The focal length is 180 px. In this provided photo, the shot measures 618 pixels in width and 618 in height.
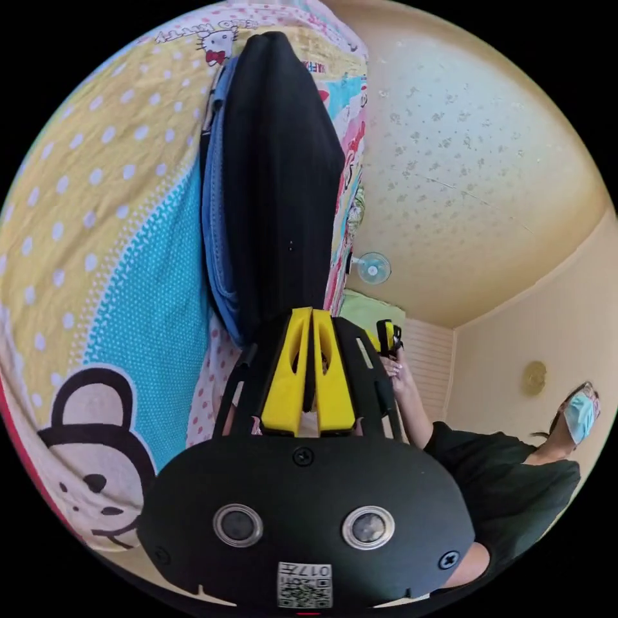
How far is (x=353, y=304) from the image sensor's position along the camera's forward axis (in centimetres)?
312.6

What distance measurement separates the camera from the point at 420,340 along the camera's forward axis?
333.5cm

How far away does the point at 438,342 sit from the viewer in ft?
10.90

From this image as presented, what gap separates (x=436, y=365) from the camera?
3.17m

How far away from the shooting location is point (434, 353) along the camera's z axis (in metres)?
3.25

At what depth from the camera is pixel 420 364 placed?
3.18 m
